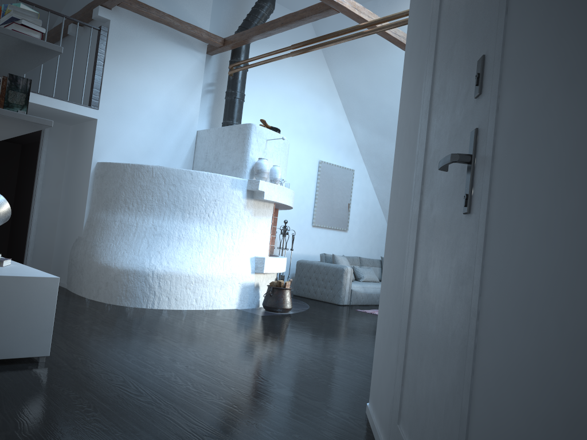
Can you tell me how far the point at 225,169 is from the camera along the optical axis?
6608mm

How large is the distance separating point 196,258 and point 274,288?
1090 mm

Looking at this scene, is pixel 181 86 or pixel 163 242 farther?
pixel 181 86

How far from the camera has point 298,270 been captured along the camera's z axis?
8504 millimetres

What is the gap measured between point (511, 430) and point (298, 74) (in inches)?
330

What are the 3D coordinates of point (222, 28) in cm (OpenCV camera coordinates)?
(-107, -288, 763)

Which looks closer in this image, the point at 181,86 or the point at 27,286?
the point at 27,286

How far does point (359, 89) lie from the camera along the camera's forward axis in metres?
9.07

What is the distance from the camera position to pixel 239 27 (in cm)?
736

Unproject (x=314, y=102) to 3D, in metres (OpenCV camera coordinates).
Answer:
(0.37, -2.10, 9.04)

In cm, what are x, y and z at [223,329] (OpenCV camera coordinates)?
(-64, 102, 471)

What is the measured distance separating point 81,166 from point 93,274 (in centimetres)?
157

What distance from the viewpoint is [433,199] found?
68.0 inches

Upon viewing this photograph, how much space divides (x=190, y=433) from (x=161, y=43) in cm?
577

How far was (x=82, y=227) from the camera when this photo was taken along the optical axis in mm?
6186

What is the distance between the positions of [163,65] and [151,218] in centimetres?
225

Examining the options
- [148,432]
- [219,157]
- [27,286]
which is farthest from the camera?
[219,157]

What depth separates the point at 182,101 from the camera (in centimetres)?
702

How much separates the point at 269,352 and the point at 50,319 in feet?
5.38

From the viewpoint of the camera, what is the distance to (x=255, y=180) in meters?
6.24

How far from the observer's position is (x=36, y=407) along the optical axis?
229 centimetres

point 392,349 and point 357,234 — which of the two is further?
point 357,234

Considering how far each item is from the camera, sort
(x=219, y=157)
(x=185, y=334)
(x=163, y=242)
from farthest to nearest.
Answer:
(x=219, y=157), (x=163, y=242), (x=185, y=334)
